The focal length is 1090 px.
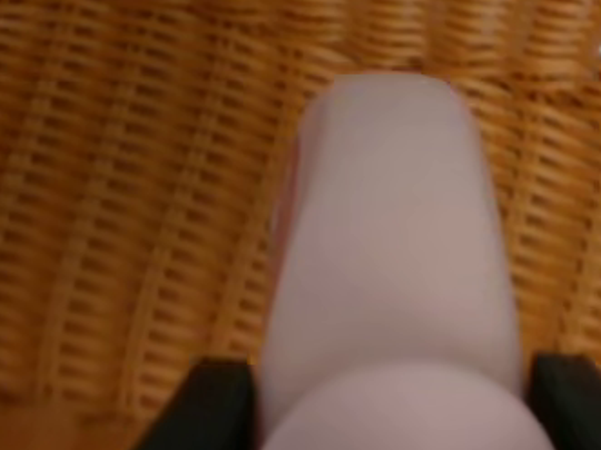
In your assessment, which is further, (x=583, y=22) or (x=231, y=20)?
(x=231, y=20)

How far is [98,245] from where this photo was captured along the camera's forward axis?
1.019ft

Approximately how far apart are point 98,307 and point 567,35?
0.147 metres

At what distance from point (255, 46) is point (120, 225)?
65 millimetres

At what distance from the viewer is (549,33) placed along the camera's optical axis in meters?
0.291

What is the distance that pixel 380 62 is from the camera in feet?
1.036

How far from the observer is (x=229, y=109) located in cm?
31.6

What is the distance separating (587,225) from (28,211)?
0.156 meters

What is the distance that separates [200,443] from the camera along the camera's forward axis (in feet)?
0.312

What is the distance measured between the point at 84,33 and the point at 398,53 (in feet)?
0.304

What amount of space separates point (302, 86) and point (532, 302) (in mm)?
89

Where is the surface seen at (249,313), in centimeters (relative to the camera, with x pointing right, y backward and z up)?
(-1.4, -30.0, -2.4)

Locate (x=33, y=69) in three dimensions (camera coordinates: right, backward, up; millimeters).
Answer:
(-77, -321, 45)

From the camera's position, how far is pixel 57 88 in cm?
32.0

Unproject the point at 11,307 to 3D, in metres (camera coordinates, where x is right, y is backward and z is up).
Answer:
(-0.079, -0.308, -0.022)

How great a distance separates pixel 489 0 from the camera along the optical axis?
0.286 m

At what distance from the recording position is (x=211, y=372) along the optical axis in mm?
111

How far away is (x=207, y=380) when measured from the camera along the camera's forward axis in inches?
4.27
